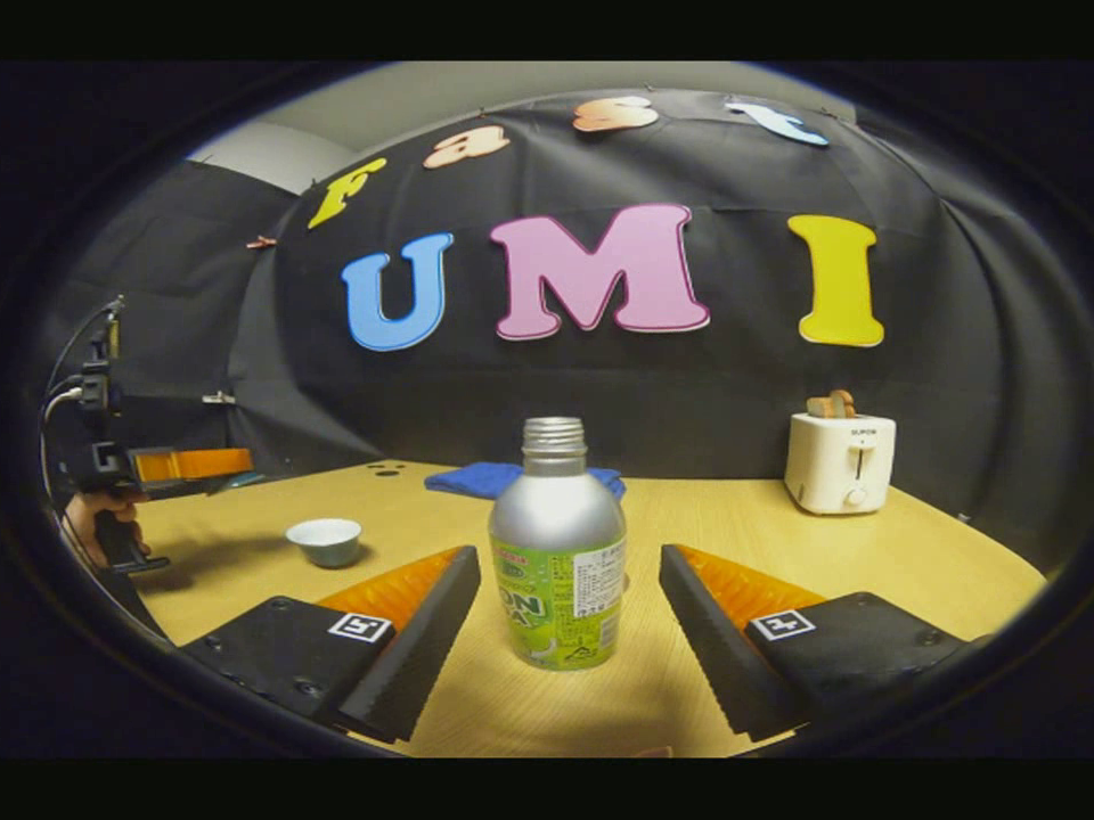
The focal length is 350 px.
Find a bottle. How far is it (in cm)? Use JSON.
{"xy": [558, 525], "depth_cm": 15.6}
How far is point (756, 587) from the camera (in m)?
0.096
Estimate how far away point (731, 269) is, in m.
0.452
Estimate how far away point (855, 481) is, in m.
0.331
